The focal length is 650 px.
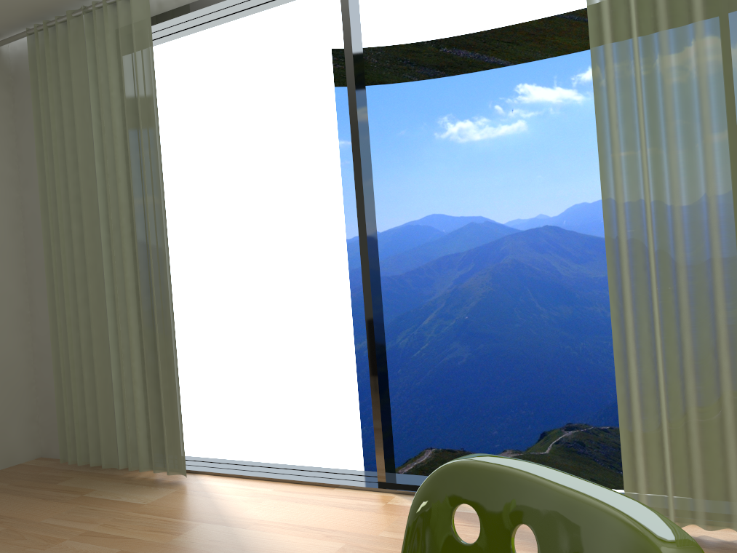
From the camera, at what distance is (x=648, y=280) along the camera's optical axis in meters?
2.31

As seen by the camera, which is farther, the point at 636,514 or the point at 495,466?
the point at 495,466

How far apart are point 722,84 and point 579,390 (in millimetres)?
6938

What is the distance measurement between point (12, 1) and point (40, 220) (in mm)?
1261

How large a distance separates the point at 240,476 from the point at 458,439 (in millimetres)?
6212

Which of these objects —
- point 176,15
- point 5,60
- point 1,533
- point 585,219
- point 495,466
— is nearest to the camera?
point 495,466

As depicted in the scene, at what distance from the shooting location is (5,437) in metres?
3.91

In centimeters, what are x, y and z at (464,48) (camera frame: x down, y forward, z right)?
(-317, 896, 133)

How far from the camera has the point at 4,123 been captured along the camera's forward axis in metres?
4.04

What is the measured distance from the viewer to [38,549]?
258 centimetres

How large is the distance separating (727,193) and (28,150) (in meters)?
3.87

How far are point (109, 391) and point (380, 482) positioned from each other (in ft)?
5.41

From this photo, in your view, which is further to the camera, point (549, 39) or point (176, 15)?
point (549, 39)

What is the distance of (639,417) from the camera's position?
7.55 ft

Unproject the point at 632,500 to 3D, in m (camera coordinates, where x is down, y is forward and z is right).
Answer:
(0.21, 0.62, 0.25)

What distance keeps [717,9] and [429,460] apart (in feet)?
25.8

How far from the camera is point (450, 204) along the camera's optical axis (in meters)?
9.06

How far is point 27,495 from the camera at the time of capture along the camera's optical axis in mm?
3324

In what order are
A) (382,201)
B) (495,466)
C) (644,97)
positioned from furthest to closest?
(382,201)
(644,97)
(495,466)

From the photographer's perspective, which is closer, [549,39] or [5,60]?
[5,60]

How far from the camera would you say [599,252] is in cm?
837

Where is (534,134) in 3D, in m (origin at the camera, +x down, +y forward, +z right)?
(-1.90, 8.67, 2.23)

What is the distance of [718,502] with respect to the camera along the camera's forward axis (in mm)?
2210
